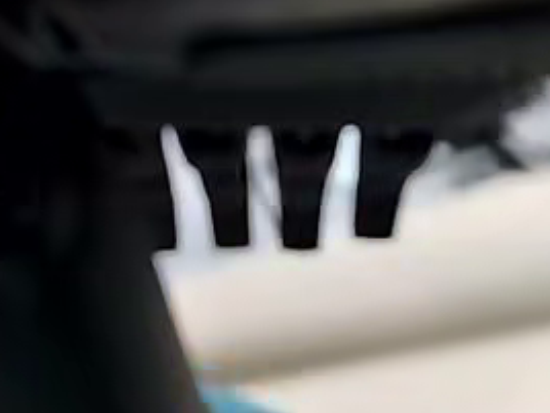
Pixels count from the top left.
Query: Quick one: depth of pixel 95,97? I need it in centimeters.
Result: Somewhere near 6.4 centimeters.
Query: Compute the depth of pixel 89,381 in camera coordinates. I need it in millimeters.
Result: I'd say 65 millimeters.
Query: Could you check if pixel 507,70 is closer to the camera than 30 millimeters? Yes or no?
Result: No.
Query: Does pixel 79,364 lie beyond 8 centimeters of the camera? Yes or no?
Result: No.
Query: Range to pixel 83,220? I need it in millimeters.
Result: Approximately 63 millimeters.
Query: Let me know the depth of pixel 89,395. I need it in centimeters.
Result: Pixel 89,395 sits about 6.6 centimeters away.
